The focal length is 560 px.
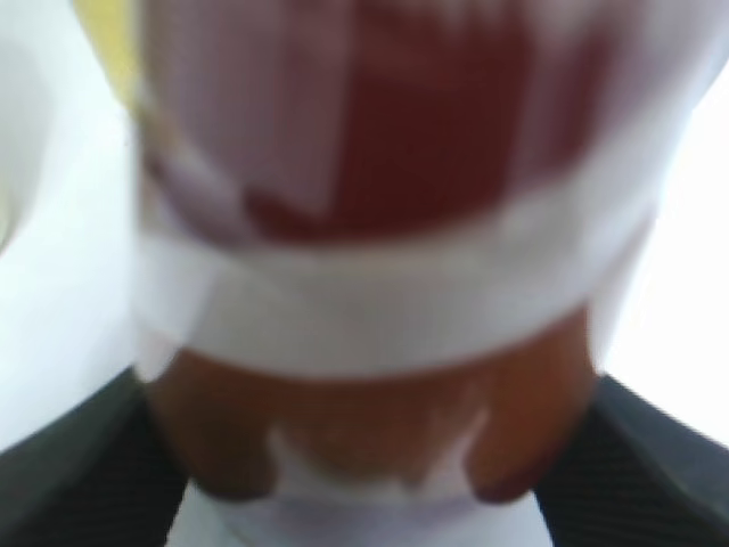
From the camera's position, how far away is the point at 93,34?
0.149 m

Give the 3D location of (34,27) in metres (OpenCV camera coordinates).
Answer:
(-0.116, -0.079, 0.197)

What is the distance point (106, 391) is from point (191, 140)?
88 mm

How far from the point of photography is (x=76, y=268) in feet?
0.475

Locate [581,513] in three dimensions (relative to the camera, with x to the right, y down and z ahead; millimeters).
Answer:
(34, 41, 90)

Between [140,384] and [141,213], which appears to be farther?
[141,213]

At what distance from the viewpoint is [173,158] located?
0.534 feet

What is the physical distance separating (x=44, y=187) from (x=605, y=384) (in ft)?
0.494

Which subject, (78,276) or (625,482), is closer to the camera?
(625,482)

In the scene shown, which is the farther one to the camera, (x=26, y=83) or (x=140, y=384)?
(x=26, y=83)

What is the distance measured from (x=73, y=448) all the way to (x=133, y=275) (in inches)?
3.01

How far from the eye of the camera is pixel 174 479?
102mm

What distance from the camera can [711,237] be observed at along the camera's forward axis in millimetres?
166

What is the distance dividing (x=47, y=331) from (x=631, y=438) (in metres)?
0.127

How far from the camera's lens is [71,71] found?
0.605 feet

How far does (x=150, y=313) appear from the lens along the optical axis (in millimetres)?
140

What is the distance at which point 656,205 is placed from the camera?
0.171 m
